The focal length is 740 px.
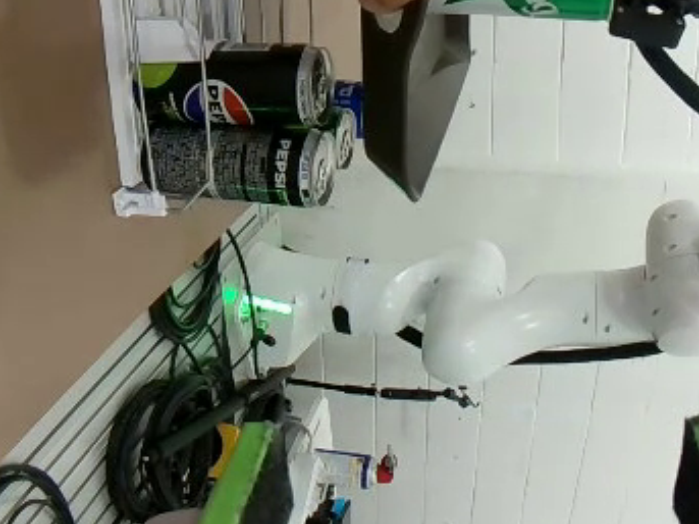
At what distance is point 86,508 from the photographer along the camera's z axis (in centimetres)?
76.5

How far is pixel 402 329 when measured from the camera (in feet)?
3.579

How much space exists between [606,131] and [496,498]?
1.305 metres

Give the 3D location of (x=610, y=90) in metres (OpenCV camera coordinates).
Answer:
(0.692, -0.448, 1.834)

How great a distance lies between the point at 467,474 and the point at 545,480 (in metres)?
0.263

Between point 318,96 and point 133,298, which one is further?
point 133,298

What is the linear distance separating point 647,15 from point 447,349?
22.48 inches

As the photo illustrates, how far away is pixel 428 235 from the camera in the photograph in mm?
2076

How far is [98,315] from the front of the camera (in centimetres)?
51.3

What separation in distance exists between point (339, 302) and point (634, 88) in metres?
1.181

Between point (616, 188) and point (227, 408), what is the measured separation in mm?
1313

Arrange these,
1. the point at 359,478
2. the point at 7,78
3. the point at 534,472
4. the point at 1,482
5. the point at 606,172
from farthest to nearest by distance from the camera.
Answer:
the point at 534,472
the point at 606,172
the point at 359,478
the point at 1,482
the point at 7,78

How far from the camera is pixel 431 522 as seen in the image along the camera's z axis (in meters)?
2.551

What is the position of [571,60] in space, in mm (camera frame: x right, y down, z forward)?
(586, -527, 1832)

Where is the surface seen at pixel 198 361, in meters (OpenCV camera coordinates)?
(-0.202, 0.135, 0.972)

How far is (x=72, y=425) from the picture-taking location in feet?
2.398

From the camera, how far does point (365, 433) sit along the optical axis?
2.457 metres

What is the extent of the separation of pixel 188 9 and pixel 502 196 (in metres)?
1.516

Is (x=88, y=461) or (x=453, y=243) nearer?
(x=88, y=461)

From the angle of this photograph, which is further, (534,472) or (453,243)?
(534,472)

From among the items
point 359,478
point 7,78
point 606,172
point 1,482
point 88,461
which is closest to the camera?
point 7,78

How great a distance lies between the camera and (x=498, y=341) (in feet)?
3.182

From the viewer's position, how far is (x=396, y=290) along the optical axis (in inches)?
41.32
